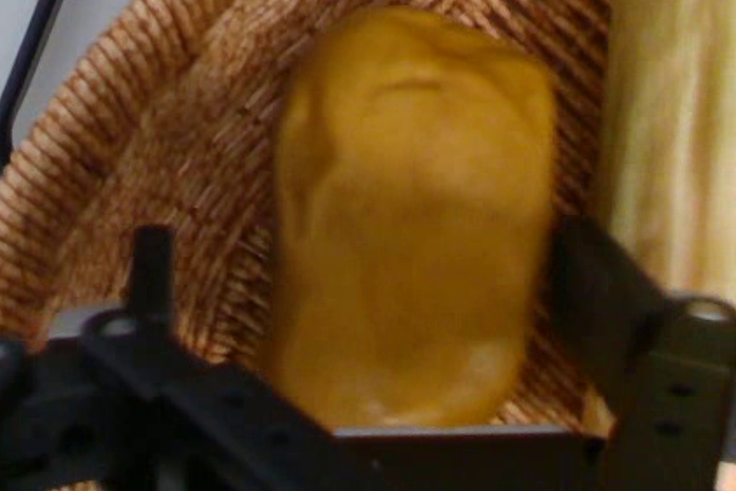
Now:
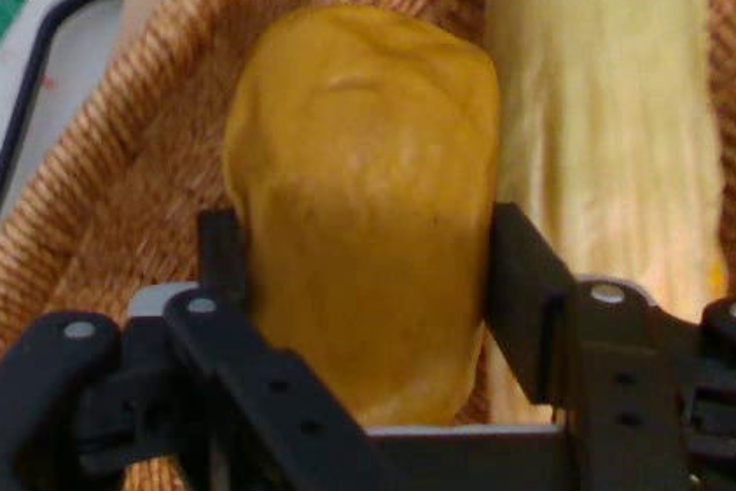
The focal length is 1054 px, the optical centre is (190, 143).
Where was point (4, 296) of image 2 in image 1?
[26, 216]
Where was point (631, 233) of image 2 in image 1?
out of view
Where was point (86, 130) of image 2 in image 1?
[142, 21]
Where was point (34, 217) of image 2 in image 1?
[69, 122]
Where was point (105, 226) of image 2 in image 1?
[147, 141]
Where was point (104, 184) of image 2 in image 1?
[153, 91]
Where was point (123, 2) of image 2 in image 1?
out of view
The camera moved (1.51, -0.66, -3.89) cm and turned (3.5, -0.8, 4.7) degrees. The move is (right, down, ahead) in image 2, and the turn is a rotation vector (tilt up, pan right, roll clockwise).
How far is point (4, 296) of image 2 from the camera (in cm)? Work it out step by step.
Match in image 1: (26, 216)
Lens distortion: small
Corrected for the turn = (26, 216) rotated by (-3.5, 0.8, -4.7) degrees = (49, 293)
Shift in x = 49 - 4 = 45 px
Pixels from centre = 49 - 190 = -141 px
Depth = (focal length * move right - pixels from centre * move ahead) / shift = (1054 * 1.51 - (-141) * (-3.89)) / 45 = (1591.54 - 548.49) / 45 = 1043.05 / 45 = 23.2 cm
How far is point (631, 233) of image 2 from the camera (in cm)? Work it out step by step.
Match in image 1: out of view, so can't triangulate
Estimated depth ~ 22.4 cm
